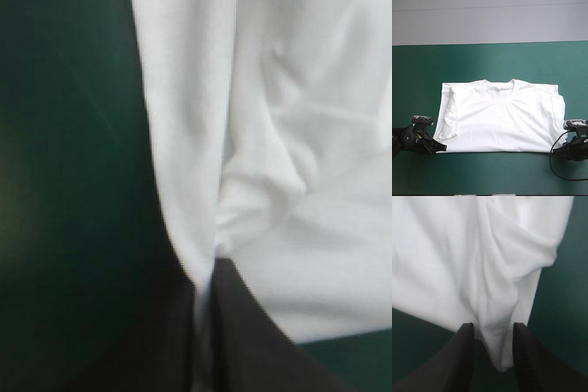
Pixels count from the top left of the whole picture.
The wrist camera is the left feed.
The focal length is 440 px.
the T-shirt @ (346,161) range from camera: 11.8 centimeters
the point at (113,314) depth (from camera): 12.1 centimeters
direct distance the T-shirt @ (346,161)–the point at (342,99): 1.7 centimeters
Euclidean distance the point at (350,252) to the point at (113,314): 6.6 centimeters
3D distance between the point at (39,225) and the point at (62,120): 2.8 centimeters
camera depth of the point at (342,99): 11.4 centimeters
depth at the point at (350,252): 11.9 centimeters
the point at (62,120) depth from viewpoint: 11.1 centimeters
